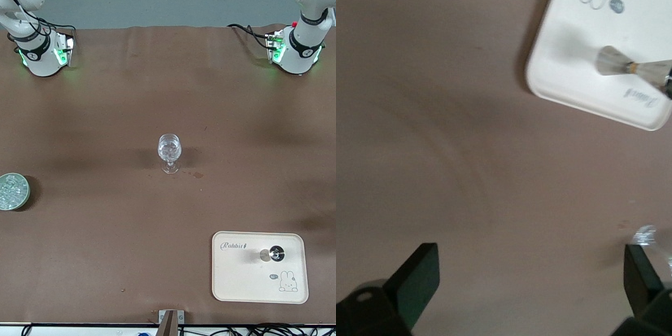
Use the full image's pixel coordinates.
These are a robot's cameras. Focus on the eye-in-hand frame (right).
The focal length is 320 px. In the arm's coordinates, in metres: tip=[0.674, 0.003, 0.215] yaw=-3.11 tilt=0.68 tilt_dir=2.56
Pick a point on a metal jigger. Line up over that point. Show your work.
Metal jigger: pixel (646, 71)
Spot straight below the gripper: (423, 128)
Gap right in the picture ≈ 0.238 m
Gap up in the picture ≈ 0.039 m
Picture right, in the arm's axes = (cos(yaw), sin(yaw)) = (cos(-3.11), sin(-3.11)) = (-1.000, -0.032)
Picture up, in the arm's axes = (-sin(yaw), cos(yaw)) = (0.032, -1.000)
Move = gap right × picture right + gap up × picture up = 0.238 × (-1.000, -0.032) + 0.039 × (0.032, -1.000) = (-0.237, -0.047) m
New position = tip + move = (0.674, 0.003) + (-0.237, -0.047) = (0.437, -0.044) m
Distance to move = √((-0.237)² + (-0.047)²) = 0.242 m
Lined up already (within 0.02 m)? 0.242 ≥ 0.02, so no
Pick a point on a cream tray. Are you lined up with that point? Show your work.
Cream tray: pixel (565, 68)
Spot straight below the gripper: (423, 128)
Gap right in the picture ≈ 0.180 m
Gap up in the picture ≈ 0.037 m
Picture right, in the arm's axes = (cos(yaw), sin(yaw)) = (cos(-3.11), sin(-3.11)) = (-1.000, -0.032)
Picture up, in the arm's axes = (-sin(yaw), cos(yaw)) = (0.032, -1.000)
Move = gap right × picture right + gap up × picture up = 0.180 × (-1.000, -0.032) + 0.037 × (0.032, -1.000) = (-0.179, -0.043) m
New position = tip + move = (0.674, 0.003) + (-0.179, -0.043) = (0.495, -0.040) m
Distance to move = √((-0.179)² + (-0.043)²) = 0.184 m
Lined up (within 0.02 m)? 0.184 ≥ 0.02, so no
